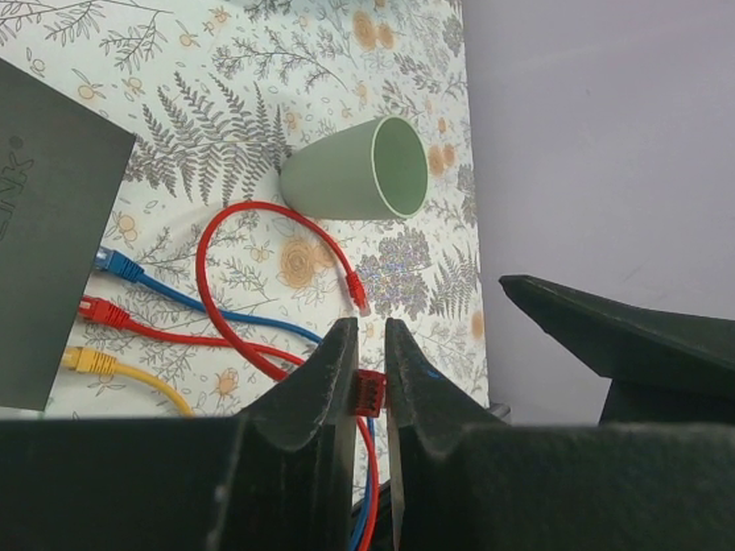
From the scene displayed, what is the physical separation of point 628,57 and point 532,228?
250 mm

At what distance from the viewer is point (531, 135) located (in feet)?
2.378

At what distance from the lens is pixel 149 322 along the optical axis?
1.090 feet

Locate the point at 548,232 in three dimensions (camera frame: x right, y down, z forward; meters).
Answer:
(0.255, -0.061, 0.725)

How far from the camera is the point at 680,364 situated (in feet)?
0.533

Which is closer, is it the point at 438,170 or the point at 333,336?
the point at 333,336

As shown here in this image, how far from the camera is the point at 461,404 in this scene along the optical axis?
0.086 m

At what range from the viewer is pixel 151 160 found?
13.20 inches

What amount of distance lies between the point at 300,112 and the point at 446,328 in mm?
332

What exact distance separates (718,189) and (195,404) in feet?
2.044

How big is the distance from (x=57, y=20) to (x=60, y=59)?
22 millimetres

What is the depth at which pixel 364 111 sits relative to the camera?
1.730ft

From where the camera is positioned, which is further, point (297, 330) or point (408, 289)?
point (408, 289)

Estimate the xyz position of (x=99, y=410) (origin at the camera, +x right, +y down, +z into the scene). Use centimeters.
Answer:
(-15.7, 7.9, 30.5)

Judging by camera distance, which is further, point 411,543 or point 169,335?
point 169,335

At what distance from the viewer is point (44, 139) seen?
0.261m

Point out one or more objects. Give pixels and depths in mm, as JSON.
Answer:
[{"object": "cup", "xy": [343, 174], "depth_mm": 372}]

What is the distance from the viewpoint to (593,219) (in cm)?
68.9
